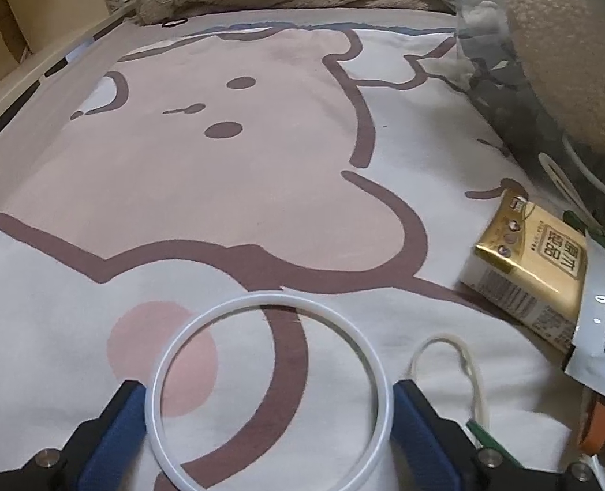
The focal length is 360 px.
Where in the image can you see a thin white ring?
(268, 407)

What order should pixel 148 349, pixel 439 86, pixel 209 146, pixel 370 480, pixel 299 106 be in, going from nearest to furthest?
pixel 370 480 → pixel 148 349 → pixel 209 146 → pixel 299 106 → pixel 439 86

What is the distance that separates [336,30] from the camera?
31.9 centimetres

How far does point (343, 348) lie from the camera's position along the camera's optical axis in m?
0.121

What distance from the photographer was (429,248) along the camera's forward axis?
15.7 centimetres

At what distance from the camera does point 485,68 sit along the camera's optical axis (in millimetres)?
247

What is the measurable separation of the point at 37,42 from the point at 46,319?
91.0 cm

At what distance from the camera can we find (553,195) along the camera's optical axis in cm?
18.1

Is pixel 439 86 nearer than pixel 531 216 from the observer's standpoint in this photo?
No

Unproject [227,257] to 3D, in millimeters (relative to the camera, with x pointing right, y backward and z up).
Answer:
(-31, -146, -5)

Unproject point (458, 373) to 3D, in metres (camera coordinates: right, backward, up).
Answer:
(0.058, -0.115, -0.045)

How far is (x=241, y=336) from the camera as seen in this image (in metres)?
0.122

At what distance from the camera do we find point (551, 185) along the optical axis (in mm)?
186

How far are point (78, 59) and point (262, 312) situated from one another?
0.606 metres

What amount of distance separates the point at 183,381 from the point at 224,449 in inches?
1.09

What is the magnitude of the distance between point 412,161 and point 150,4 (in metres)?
0.610

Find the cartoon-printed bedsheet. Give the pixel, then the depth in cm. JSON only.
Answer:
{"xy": [211, 155], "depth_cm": 20.0}

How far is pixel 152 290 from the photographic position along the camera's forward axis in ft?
0.432

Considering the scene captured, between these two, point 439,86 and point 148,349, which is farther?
point 439,86
